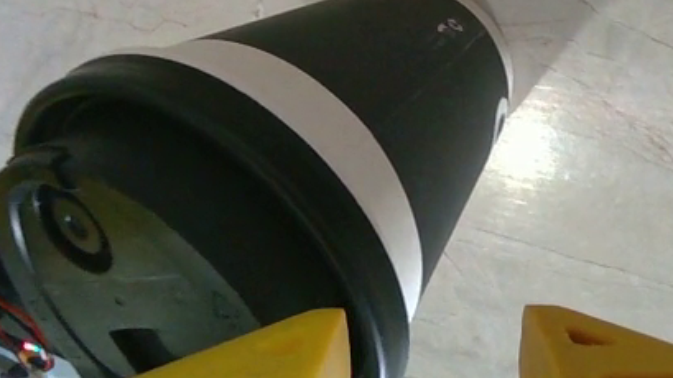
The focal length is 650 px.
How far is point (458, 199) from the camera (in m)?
0.145
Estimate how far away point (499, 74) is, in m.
0.191
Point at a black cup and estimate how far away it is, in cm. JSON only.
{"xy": [204, 189], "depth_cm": 10.0}
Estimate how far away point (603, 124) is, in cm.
20.0
